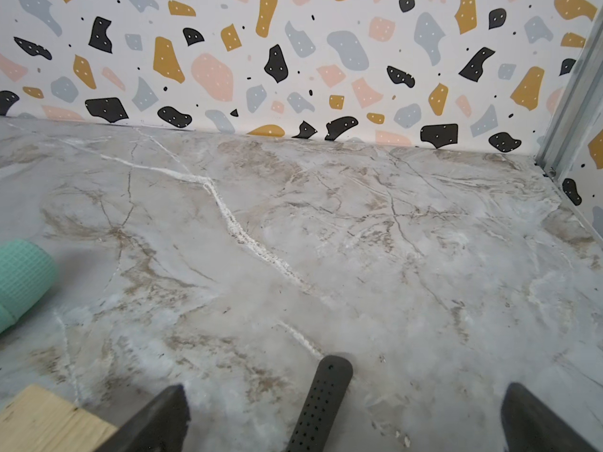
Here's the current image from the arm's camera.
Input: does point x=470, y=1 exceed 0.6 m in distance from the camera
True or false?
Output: false
